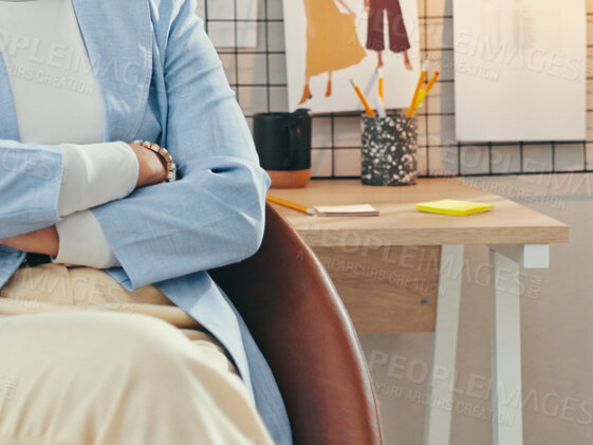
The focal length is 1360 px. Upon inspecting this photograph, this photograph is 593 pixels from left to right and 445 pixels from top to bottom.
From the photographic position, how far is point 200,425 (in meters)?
1.28

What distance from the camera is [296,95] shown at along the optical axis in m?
2.34

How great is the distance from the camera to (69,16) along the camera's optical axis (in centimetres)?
171

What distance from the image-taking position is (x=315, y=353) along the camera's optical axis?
1.59m

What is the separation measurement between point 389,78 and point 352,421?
3.14 feet

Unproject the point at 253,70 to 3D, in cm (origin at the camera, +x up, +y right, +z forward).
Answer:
(26, -7, 234)

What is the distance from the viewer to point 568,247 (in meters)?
2.50

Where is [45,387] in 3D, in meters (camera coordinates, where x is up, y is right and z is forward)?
(-0.16, -0.24, 1.33)

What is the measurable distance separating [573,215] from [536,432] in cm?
39

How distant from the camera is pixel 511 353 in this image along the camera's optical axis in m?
2.01

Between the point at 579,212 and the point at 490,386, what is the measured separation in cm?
34

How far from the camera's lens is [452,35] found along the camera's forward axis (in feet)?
7.88

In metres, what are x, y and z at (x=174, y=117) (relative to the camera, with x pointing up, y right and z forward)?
(0.13, -0.15, 1.68)

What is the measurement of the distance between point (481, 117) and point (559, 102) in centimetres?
14

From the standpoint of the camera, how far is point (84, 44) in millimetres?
1689

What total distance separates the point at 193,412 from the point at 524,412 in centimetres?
135

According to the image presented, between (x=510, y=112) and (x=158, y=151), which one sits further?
(x=510, y=112)

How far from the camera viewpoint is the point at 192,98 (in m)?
1.68

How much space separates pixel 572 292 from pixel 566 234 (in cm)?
62

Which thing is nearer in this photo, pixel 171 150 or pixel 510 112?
pixel 171 150
